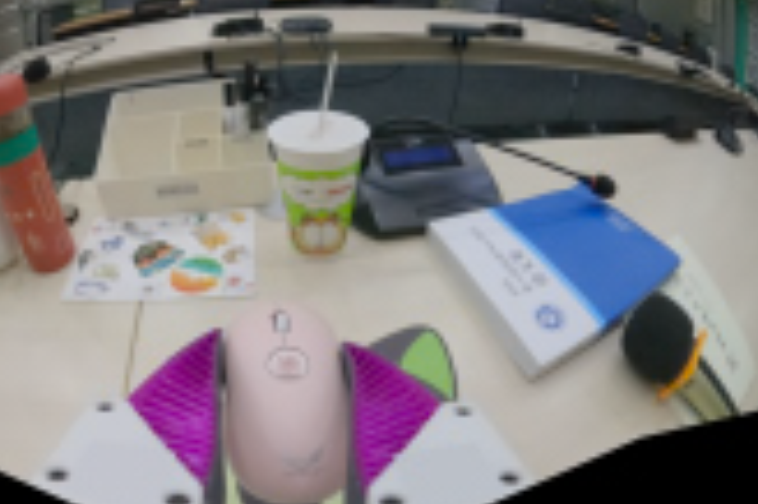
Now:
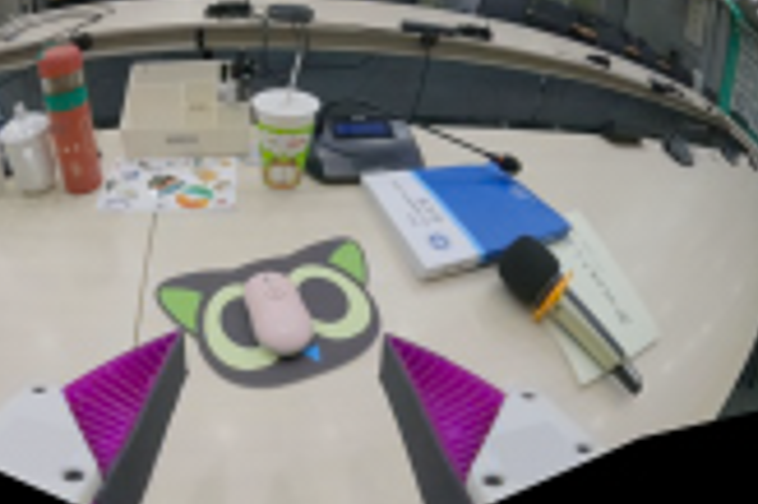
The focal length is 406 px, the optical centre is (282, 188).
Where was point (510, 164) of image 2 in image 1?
[605, 185]
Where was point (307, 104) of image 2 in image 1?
[348, 132]
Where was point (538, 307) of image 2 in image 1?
[667, 385]
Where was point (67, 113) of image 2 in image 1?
[11, 167]
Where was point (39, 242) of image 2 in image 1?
out of view
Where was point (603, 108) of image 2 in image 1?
[634, 101]
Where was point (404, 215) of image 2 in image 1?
[498, 280]
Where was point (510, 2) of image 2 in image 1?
out of view
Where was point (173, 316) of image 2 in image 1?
hidden
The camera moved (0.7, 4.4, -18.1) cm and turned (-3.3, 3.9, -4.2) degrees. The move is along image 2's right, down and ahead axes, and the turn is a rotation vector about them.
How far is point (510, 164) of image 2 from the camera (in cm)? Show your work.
Match in image 1: (605, 185)
Lens distortion: too large to triangulate
Depth ≈ 60.2 cm
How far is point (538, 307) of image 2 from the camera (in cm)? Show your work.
Match in image 1: (667, 385)
Lens distortion: too large to triangulate
Depth ≈ 39.4 cm
